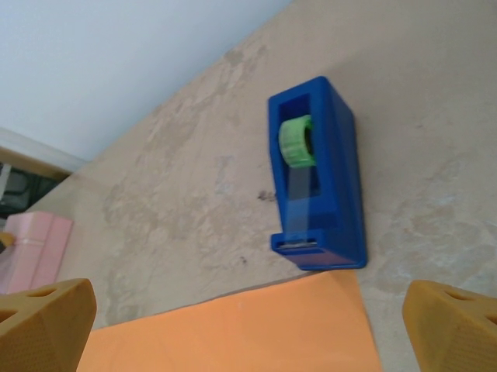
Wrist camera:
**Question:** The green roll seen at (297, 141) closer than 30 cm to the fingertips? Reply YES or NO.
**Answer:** YES

